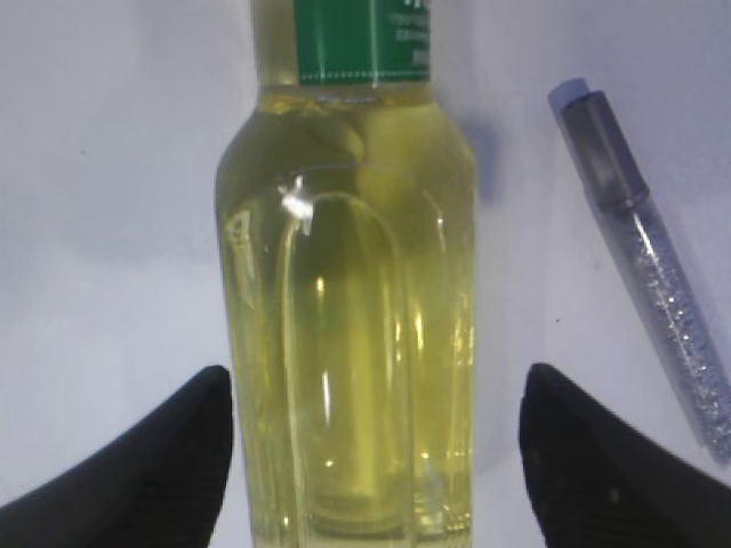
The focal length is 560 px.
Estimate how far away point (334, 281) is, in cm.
12.2
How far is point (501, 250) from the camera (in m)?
0.176
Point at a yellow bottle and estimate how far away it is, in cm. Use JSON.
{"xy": [348, 344], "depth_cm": 12.7}
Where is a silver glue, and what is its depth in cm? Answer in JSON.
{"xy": [657, 268], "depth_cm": 16.5}
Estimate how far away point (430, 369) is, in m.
0.133
